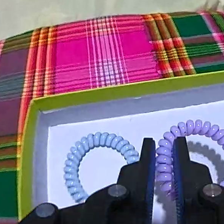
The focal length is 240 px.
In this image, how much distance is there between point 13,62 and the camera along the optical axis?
0.221 meters

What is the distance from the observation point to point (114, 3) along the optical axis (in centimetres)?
38.6

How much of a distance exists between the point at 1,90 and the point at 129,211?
175mm

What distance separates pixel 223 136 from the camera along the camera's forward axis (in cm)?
12.4

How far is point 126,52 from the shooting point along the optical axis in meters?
0.214

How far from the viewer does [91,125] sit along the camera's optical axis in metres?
0.173

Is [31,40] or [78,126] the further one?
[31,40]

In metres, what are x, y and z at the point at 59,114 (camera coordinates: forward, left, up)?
(0.167, 0.038, -0.002)

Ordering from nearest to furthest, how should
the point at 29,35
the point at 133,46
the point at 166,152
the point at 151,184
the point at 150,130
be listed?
the point at 151,184 → the point at 166,152 → the point at 150,130 → the point at 133,46 → the point at 29,35

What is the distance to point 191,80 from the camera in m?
0.156

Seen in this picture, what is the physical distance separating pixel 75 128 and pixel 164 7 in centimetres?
29.9

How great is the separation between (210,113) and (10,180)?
15.9 centimetres

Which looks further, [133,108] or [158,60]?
[158,60]

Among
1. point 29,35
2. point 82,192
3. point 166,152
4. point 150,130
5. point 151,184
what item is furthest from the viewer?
point 29,35

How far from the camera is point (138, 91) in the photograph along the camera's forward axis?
0.159 meters

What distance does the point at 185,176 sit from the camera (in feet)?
0.290

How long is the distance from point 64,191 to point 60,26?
175mm

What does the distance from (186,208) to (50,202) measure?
10.4cm

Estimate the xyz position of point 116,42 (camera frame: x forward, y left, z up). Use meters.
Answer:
(0.222, -0.003, 0.067)

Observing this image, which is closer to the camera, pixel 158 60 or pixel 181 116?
pixel 181 116

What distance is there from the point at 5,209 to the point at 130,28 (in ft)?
0.662

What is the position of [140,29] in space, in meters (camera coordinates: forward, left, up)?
(0.230, -0.028, 0.084)

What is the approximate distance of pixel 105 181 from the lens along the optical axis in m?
0.150
